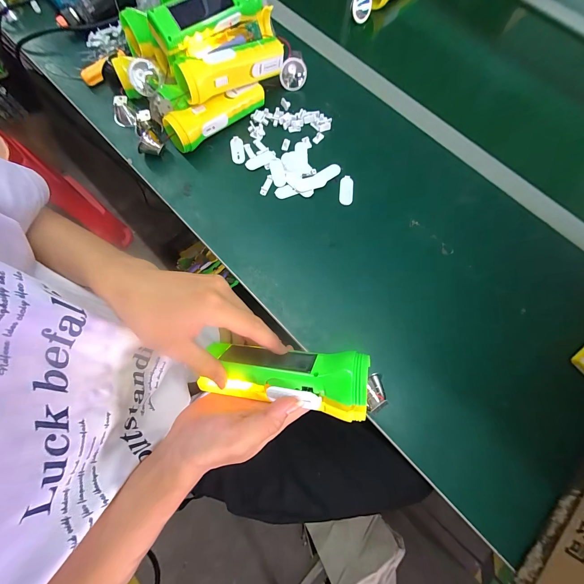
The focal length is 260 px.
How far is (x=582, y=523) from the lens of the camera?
0.850 feet

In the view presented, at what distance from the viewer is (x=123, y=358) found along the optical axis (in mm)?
262

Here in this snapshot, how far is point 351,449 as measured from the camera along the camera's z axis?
340 mm

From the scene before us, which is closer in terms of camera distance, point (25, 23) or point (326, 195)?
point (326, 195)

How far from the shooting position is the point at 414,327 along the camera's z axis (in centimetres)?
36.4

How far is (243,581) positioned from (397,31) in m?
1.674

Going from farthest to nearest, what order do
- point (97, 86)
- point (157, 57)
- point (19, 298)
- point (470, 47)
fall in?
point (470, 47) > point (97, 86) > point (157, 57) > point (19, 298)

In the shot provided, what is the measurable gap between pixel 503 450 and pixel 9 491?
46.6 centimetres

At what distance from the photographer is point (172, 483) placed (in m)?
0.212

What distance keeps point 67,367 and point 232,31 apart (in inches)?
19.38

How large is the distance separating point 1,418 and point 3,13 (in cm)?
76.7

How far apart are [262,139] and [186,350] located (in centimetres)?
36.7

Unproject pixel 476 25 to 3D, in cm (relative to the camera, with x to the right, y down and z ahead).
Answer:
(46.8, -67.6, 66.0)

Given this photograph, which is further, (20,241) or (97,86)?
(97,86)

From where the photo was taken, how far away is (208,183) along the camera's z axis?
402 mm

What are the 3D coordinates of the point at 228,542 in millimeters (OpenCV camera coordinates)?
(-223, 873, 906)

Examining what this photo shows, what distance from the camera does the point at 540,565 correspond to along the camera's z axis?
0.859 feet

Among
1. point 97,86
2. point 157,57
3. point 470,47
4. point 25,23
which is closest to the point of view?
point 157,57

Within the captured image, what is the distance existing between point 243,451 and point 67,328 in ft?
0.555

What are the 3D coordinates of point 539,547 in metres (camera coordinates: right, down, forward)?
(0.260, 0.268, 0.272)

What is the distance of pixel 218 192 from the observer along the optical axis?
398 millimetres

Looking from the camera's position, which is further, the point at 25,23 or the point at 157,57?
the point at 25,23

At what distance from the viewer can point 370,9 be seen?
0.526 meters
